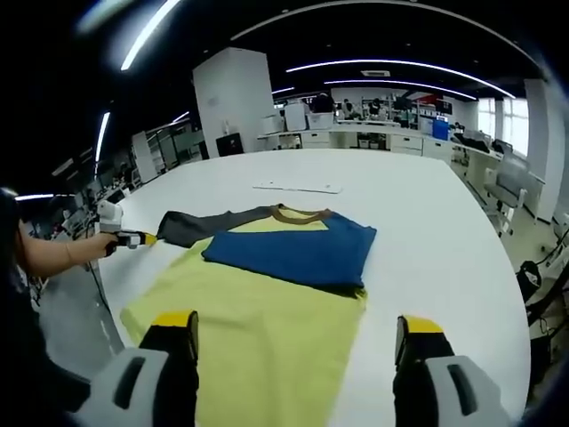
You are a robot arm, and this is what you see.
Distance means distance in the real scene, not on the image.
distance the spot at [337, 79] to the spot at [431, 151]	17.4 feet
the spot at [148, 173] depth from viewpoint	15.0 feet
depth to the spot at [431, 151]	5.3 feet
the spot at [407, 321] depth	0.3 feet
